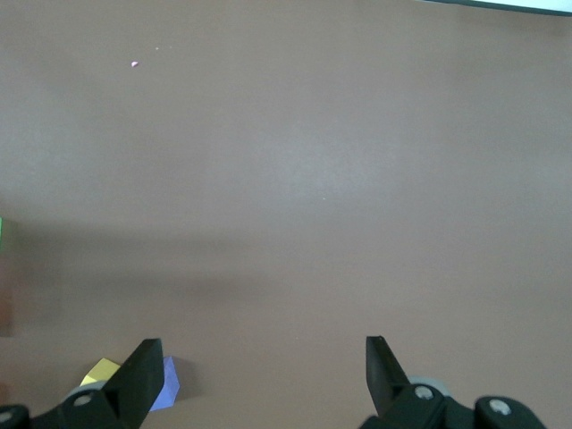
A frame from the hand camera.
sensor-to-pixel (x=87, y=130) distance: 577 millimetres.
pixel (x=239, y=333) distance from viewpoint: 620 millimetres.
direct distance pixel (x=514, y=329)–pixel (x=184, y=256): 637 millimetres.
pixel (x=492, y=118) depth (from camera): 629 millimetres.
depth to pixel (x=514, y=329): 660 millimetres.
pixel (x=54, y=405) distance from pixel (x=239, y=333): 346 millimetres.
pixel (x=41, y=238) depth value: 582 millimetres.
